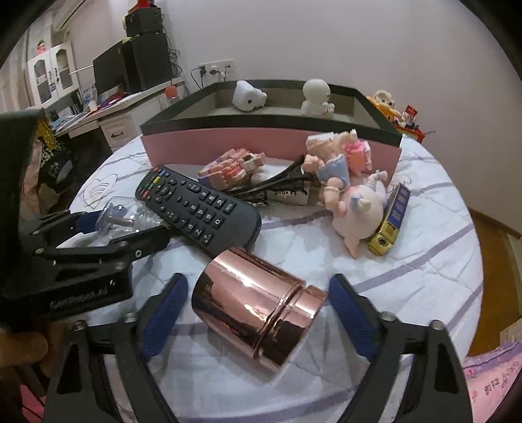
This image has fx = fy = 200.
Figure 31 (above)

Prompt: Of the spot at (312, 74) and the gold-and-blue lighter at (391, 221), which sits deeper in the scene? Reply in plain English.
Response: The spot at (312, 74) is more distant.

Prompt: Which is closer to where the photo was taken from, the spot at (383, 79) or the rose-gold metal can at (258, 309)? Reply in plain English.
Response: Going with the rose-gold metal can at (258, 309).

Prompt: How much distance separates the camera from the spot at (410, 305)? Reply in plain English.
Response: It's roughly 9.5 cm from the lens.

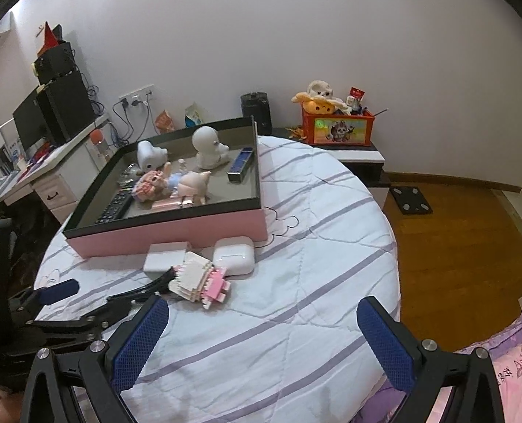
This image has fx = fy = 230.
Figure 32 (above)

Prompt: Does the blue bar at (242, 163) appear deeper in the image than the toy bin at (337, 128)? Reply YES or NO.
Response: NO

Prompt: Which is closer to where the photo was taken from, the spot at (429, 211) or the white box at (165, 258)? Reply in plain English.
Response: the white box at (165, 258)

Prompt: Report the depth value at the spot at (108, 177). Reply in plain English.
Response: 34.6 cm.

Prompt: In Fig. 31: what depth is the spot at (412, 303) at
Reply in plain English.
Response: The spot at (412, 303) sits about 9.6 cm away.

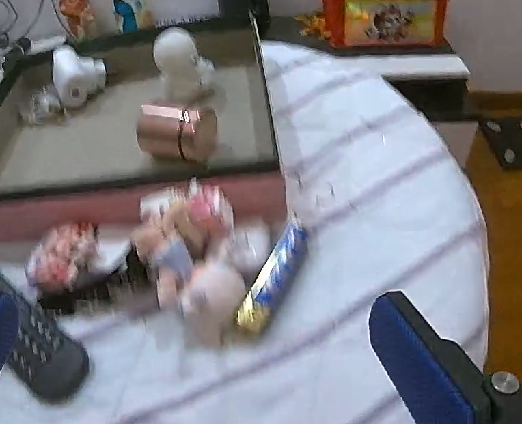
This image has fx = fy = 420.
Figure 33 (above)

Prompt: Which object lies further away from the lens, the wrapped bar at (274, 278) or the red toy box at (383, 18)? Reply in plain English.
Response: The red toy box is deeper.

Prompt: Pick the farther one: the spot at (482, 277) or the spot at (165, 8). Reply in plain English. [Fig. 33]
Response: I think the spot at (165, 8).

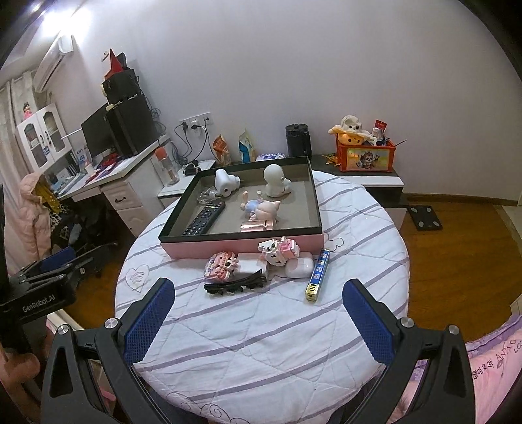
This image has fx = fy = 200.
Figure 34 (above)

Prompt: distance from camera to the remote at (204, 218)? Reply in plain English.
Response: The camera is 40.8 cm from the remote at (204, 218).

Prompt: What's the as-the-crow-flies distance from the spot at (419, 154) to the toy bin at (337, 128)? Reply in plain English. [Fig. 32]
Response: Close to 78.9 cm.

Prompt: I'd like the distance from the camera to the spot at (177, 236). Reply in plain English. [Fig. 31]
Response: 14.8 cm, roughly.

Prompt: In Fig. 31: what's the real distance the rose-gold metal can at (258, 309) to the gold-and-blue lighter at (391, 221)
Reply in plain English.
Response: It's about 11.6 cm.

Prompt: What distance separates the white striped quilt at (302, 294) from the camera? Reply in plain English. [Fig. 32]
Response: I'd estimate 19.3 cm.

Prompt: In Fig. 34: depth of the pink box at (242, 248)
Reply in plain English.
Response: 31.3 cm.

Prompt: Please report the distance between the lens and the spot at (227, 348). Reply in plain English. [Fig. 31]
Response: About 9.3 cm.

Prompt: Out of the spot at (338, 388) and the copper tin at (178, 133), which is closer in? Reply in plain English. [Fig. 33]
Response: That would be the spot at (338, 388).

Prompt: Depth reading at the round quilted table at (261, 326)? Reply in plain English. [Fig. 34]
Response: About 23.9 cm.

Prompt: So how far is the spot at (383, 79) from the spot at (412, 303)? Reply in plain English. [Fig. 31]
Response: Approximately 120.0 cm.

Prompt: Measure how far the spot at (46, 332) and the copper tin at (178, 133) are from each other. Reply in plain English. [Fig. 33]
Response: Roughly 17.2 cm.

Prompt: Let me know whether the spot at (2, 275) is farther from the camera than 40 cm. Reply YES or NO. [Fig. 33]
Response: NO

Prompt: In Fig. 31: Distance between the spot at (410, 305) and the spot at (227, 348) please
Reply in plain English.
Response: Best guess: 11.8 cm.

